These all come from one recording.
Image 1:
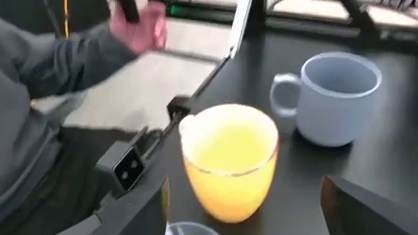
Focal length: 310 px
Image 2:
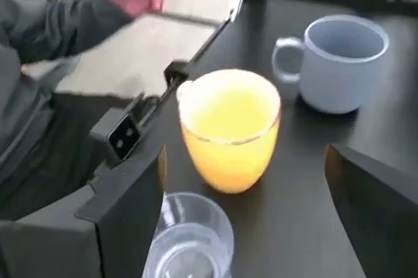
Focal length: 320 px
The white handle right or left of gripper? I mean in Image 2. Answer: right
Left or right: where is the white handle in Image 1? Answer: right
